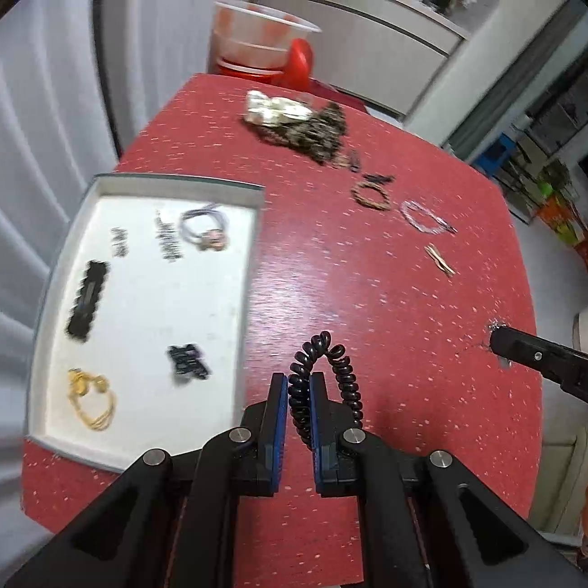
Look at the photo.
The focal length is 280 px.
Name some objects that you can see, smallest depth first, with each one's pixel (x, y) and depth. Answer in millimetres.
- black hair clip: [87, 301], 218 mm
- black hair clip: [186, 359], 225 mm
- white shallow box: [149, 303], 241 mm
- black hair clip: [377, 178], 381 mm

